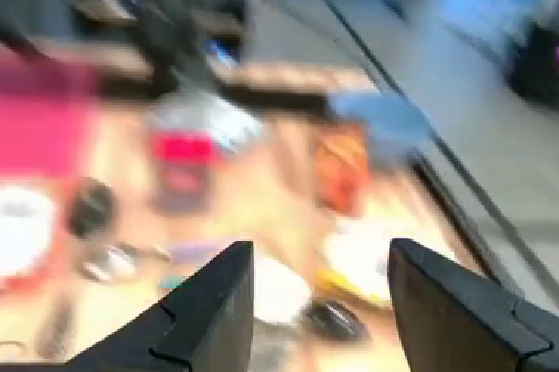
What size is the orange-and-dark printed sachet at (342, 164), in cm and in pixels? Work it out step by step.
True size ≈ 10.9 cm
Opposite edges: (342, 123), (342, 213)
Size in the image = 213 - 123 = 90 px
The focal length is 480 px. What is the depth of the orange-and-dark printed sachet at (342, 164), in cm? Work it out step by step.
Distance = focal length · true size / size in the image = 480 · 10.9 / 90 = 58.1 cm
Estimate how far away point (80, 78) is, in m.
0.656
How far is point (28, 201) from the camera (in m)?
0.458
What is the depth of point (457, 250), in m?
0.582
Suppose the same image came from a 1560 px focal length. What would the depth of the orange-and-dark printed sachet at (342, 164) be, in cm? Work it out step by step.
Distance = focal length · true size / size in the image = 1560 · 10.9 / 90 = 188.9 cm
